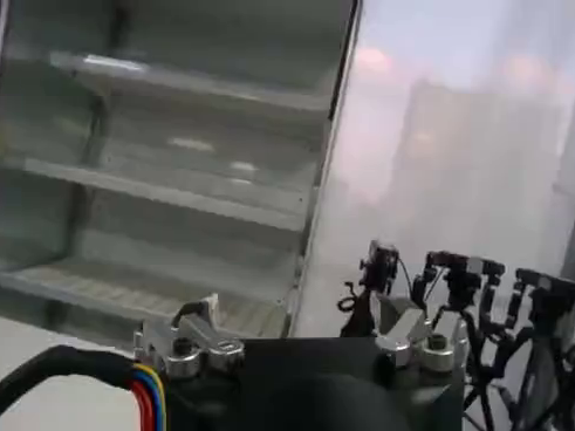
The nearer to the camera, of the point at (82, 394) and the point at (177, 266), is the point at (82, 394).
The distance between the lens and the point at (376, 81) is 1.61 m.
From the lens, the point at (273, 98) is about 1.12 m away.
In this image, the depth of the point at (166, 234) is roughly 1.52 m.
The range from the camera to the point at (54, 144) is 1.34 m.
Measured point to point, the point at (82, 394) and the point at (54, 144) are 1.04 m apart.
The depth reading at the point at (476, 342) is 1.24 m.
